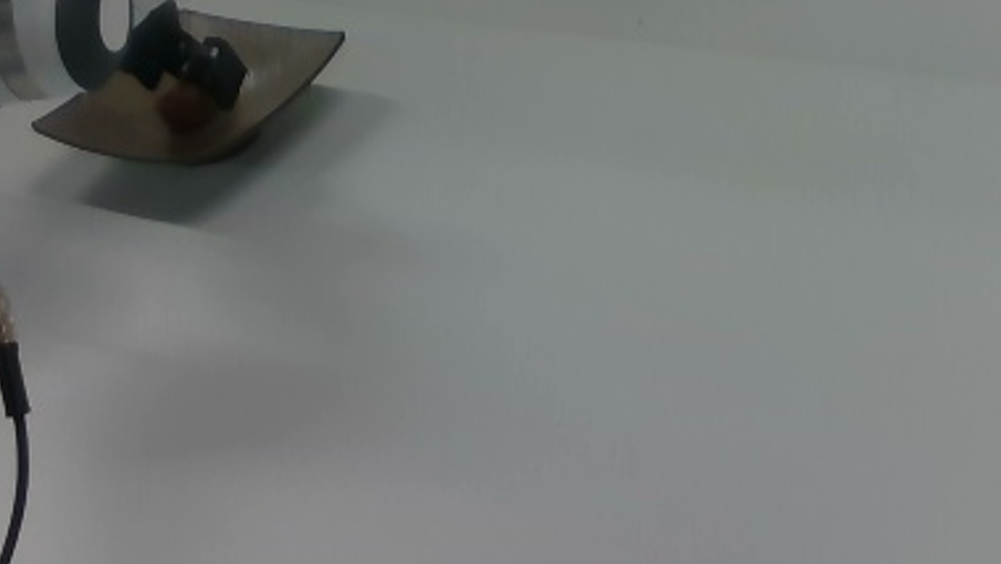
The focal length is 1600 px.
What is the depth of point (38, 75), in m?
1.10
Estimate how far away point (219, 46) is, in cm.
132.0
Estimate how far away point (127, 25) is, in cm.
115.3
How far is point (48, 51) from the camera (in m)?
1.09
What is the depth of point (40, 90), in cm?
111.7
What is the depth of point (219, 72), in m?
1.33
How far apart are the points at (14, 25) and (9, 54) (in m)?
0.02
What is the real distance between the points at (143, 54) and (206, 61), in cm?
5.1
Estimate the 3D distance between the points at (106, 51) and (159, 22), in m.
0.16
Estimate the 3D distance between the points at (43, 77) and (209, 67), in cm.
21.8
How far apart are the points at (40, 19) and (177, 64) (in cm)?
25.0
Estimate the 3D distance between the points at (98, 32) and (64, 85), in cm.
4.4
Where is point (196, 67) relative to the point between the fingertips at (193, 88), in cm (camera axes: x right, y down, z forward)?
2.0, -1.6, -7.1
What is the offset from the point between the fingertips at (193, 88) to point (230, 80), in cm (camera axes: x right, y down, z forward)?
4.8, -0.5, -6.7
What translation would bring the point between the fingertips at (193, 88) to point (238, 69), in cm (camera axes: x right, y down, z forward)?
5.4, -1.4, -6.4
